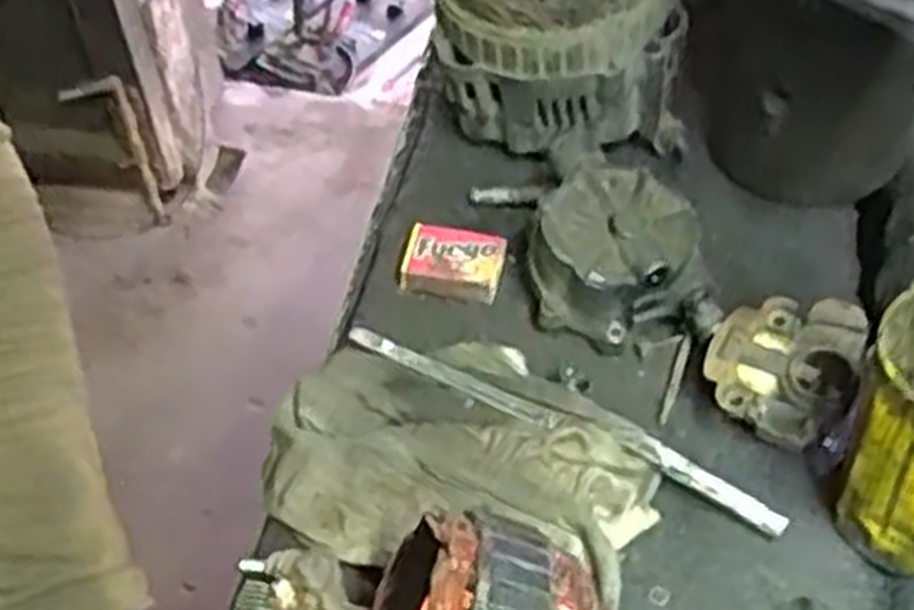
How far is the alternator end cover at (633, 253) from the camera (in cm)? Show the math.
Edge pixels: (521, 254), (702, 254)
Real span ≈ 9.3 cm
Span in pixels = 702 - 521 = 181 px
Focal length ≈ 1110 px
Depth = focal length · real span / span in pixels = 1110 · 9.3 / 181 = 57.0 cm
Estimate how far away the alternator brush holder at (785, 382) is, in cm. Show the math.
Edge pixels: (701, 371), (861, 371)
Real span ≈ 7.7 cm
Span in pixels = 861 - 701 = 160 px
Depth = focal length · real span / span in pixels = 1110 · 7.7 / 160 = 53.4 cm
